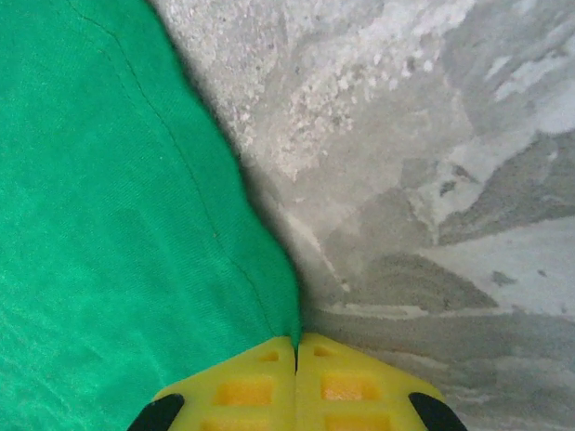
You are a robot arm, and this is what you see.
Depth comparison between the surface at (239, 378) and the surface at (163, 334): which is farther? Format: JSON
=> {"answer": "surface at (163, 334)"}
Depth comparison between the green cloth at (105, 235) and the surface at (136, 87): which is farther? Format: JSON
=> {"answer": "green cloth at (105, 235)"}
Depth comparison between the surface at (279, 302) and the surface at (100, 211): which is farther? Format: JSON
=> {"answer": "surface at (100, 211)"}
